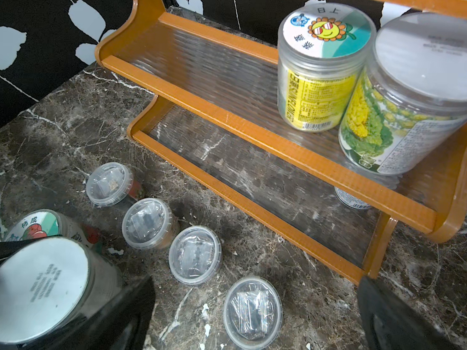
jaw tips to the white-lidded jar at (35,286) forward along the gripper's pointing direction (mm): 66
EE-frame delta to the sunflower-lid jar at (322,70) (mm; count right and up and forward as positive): 55, 76, 125
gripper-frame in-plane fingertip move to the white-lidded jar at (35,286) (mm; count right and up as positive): -205, -95
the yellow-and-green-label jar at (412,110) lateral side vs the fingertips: right
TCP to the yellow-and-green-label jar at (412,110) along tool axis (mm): 81
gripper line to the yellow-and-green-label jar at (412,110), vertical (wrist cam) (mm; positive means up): 56
